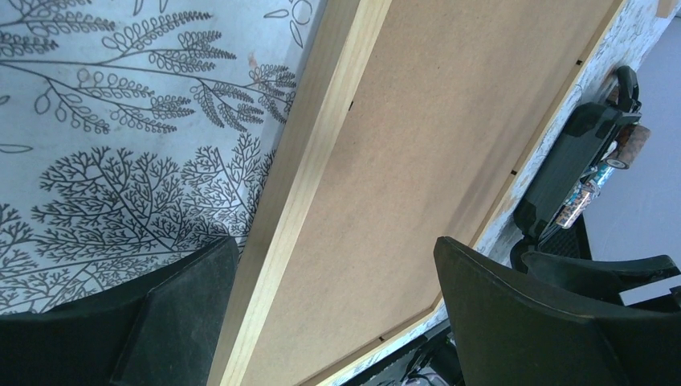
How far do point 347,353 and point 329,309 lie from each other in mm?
102

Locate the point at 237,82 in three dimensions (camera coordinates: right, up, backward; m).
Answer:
(-0.035, 0.038, -0.114)

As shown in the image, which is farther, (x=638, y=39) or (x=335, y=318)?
(x=638, y=39)

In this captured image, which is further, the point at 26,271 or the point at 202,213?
the point at 202,213

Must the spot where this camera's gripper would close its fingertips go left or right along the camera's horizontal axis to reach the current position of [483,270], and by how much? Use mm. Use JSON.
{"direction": "right", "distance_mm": 44}

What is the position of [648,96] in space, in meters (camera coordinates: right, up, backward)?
(0.639, 0.210, -0.714)

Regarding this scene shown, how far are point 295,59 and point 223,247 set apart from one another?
75 millimetres

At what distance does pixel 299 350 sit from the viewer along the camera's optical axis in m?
0.241

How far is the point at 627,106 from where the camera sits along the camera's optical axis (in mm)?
505

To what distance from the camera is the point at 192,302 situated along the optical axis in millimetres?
104

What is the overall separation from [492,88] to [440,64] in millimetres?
84

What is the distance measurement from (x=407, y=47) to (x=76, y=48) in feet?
0.412

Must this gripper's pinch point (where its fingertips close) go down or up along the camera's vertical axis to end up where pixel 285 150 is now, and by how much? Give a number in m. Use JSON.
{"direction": "up", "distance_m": 0.037}

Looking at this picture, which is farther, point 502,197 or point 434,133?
point 502,197

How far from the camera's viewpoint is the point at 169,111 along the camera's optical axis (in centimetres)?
10.4

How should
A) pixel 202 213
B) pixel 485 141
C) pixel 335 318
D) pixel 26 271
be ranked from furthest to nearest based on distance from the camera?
pixel 485 141 → pixel 335 318 → pixel 202 213 → pixel 26 271

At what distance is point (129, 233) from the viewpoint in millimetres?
116

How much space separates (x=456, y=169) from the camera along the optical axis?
27.5cm

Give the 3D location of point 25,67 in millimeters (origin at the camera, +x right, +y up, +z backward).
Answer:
(-72, 29, -77)

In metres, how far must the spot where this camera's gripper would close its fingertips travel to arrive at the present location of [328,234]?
0.042

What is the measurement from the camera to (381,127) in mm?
177

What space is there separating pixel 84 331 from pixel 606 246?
37.21 inches

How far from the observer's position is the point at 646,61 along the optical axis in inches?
28.13

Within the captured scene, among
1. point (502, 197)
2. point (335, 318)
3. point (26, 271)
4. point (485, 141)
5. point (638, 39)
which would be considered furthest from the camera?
point (638, 39)

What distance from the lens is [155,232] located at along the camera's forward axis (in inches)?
4.80

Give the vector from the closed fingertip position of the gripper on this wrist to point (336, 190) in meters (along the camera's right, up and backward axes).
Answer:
(-0.001, 0.022, -0.026)

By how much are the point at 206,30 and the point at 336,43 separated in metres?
0.044
